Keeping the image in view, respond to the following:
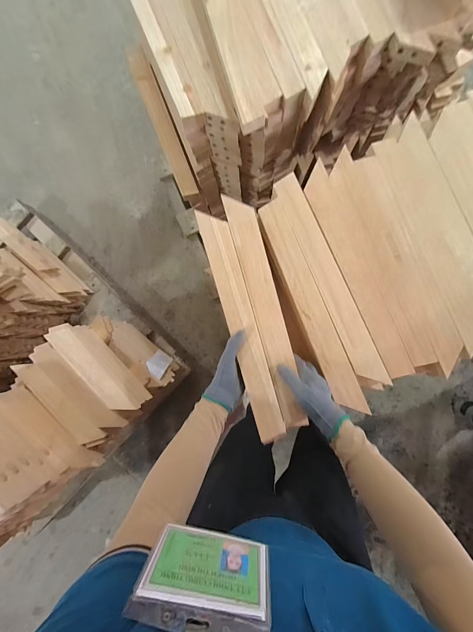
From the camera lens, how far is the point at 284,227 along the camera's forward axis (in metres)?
0.524

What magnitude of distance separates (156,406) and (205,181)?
0.910 m

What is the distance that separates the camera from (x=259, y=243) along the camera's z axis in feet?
1.703

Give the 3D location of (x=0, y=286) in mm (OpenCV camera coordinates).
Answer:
(-721, -89, 856)

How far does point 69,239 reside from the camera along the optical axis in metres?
1.338

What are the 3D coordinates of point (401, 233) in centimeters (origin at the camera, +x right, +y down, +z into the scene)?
(31.7, -15.6, 50.7)

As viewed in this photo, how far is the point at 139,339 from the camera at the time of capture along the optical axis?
1059mm

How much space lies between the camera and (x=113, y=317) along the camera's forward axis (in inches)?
46.18

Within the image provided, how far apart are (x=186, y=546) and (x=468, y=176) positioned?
0.730 m

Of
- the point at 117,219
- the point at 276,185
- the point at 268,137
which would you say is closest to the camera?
the point at 276,185

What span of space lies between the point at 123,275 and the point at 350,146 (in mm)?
1072

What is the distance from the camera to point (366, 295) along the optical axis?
0.505 metres

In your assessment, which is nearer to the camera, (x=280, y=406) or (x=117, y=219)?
(x=280, y=406)

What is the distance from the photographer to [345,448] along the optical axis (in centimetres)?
39.5

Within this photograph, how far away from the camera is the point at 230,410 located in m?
0.484

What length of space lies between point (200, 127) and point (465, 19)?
577mm

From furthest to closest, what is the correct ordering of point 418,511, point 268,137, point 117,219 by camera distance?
point 117,219, point 268,137, point 418,511

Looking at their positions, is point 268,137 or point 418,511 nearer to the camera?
point 418,511

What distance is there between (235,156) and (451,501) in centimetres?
169.6

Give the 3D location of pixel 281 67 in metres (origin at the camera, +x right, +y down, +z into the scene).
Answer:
(0.091, -0.495, 0.546)

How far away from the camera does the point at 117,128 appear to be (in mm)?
1384

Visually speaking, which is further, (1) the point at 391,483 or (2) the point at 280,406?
(2) the point at 280,406

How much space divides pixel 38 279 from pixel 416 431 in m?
1.674
